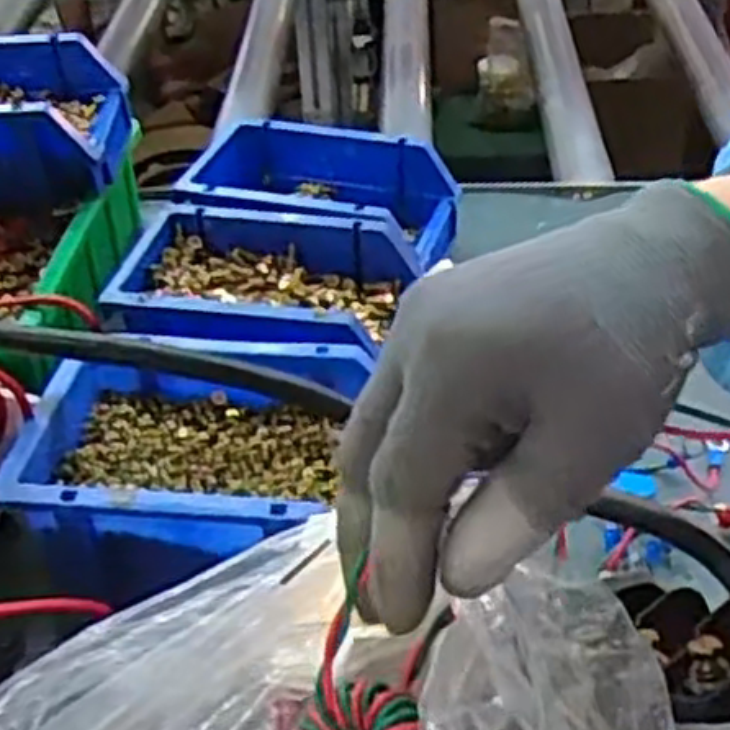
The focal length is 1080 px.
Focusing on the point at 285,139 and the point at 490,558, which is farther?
the point at 285,139

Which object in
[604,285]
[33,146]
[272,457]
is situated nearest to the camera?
[604,285]

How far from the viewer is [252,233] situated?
0.63 m

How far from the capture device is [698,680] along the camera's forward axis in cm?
33.3

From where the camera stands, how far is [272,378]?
0.52 m

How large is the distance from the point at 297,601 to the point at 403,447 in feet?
0.30

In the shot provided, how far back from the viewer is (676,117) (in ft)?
6.30

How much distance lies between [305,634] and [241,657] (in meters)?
0.02

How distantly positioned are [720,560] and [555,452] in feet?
0.47

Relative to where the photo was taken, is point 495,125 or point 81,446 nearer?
point 81,446

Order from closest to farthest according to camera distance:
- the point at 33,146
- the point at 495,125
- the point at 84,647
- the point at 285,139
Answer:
the point at 84,647 < the point at 33,146 < the point at 285,139 < the point at 495,125

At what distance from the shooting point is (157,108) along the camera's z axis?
88.26 inches

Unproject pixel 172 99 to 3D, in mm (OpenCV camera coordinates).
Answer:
(-401, -557, 2239)

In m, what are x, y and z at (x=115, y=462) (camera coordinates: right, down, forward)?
(-0.116, 0.045, 0.513)

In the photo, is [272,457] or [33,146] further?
[33,146]

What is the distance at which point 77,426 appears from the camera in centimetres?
53.3

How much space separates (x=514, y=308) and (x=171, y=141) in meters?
1.79

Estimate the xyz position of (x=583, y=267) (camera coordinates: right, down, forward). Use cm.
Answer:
(6.1, -2.7, 29.5)

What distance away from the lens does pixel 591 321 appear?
0.29m

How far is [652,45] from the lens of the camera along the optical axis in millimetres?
2040

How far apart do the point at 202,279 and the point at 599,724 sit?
0.38 meters

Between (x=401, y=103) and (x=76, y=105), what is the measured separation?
0.37 m

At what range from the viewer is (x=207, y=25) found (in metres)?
2.37
